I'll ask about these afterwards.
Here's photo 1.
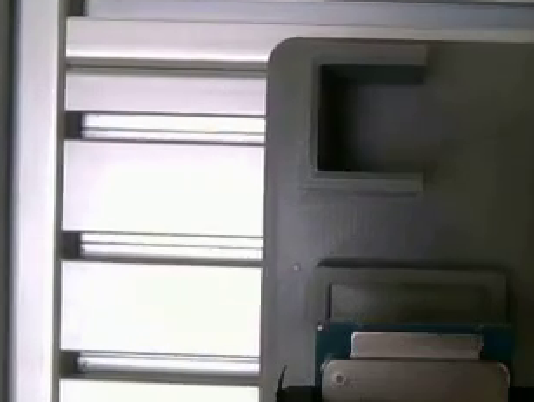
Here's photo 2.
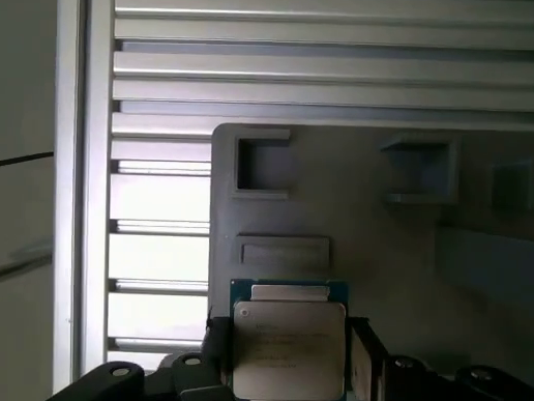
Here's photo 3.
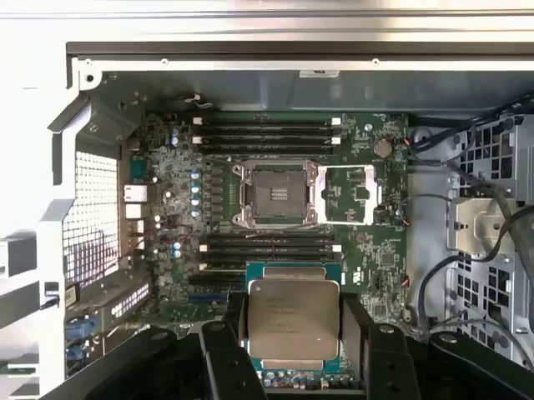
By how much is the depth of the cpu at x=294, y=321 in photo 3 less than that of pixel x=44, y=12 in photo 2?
0.953 m.
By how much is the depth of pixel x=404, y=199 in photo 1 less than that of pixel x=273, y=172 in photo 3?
0.150 m.
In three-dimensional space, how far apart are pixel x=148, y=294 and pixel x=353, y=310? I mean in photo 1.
Approx. 0.071 m.
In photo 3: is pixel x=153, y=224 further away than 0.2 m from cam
Yes.
